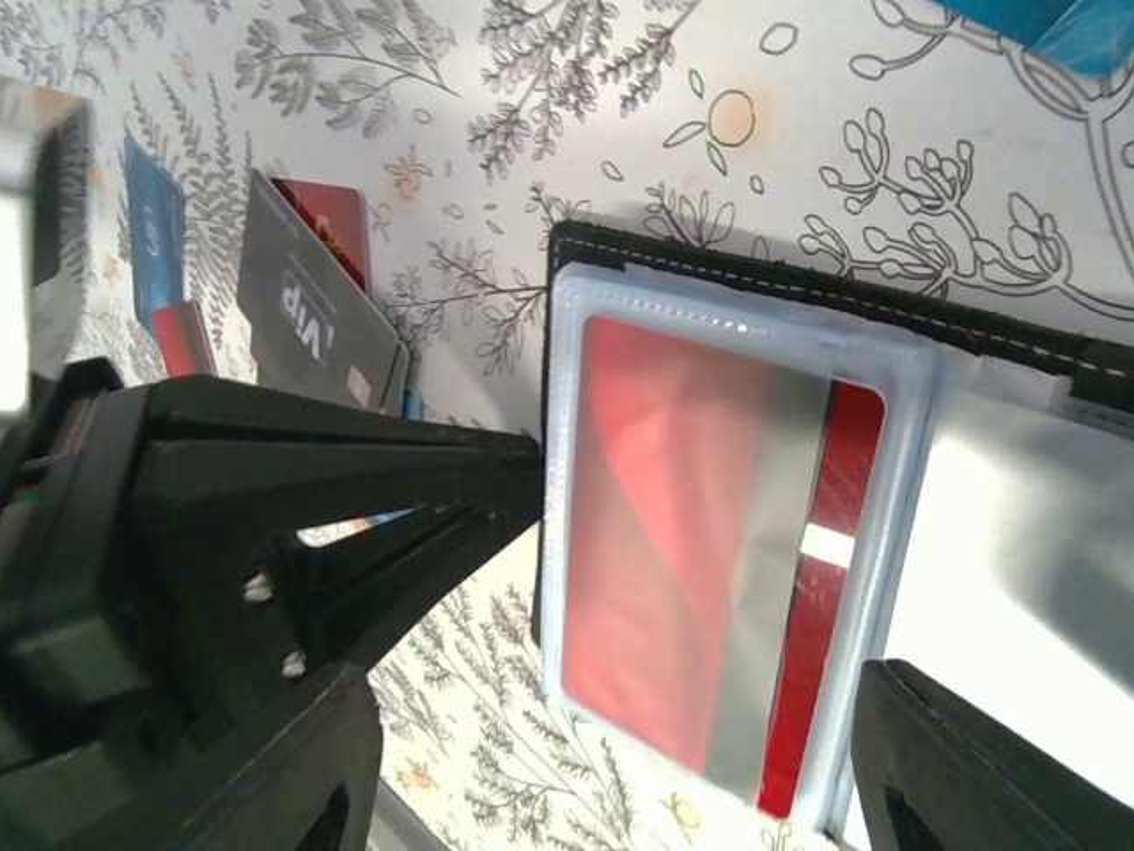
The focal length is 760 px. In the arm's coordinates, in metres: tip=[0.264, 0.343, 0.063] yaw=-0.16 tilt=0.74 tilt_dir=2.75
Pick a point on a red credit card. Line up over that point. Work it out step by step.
Red credit card: at (823, 603)
Spot straight below the gripper: (792, 586)
Offset right in the image ≈ 0.004 m
Offset up in the image ≈ -0.002 m
Image right, in the arm's axes = (cos(yaw), sin(yaw)) = (cos(-0.16), sin(-0.16)) = (0.987, -0.159)
Image up, in the arm's axes = (-sin(yaw), cos(yaw)) = (0.159, 0.987)
Move = offset right × image right + offset up × image up = 0.004 × (0.987, -0.159) + (-0.002) × (0.159, 0.987) = (0.004, -0.003) m
Goal = tip + move = (0.264, 0.343) + (0.004, -0.003) = (0.268, 0.340) m
Distance to move = √(0.004² + (-0.003)²) = 0.005 m
Lined up before the move (within 0.02 m)? 0.005 < 0.02, so yes
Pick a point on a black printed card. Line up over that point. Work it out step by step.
Black printed card: at (307, 328)
Spot straight below the gripper: (792, 586)
Offset right in the image ≈ -0.174 m
Offset up in the image ≈ 0.026 m
Image right, in the arm's axes = (cos(yaw), sin(yaw)) = (cos(-0.16), sin(-0.16)) = (0.987, -0.159)
Image up, in the arm's axes = (-sin(yaw), cos(yaw)) = (0.159, 0.987)
Move = offset right × image right + offset up × image up = -0.174 × (0.987, -0.159) + 0.026 × (0.159, 0.987) = (-0.168, 0.053) m
Goal = tip + move = (0.264, 0.343) + (-0.168, 0.053) = (0.096, 0.396) m
Distance to move = √((-0.168)² + 0.053²) = 0.176 m
Lined up before the move (within 0.02 m)? 0.176 ≥ 0.02, so no
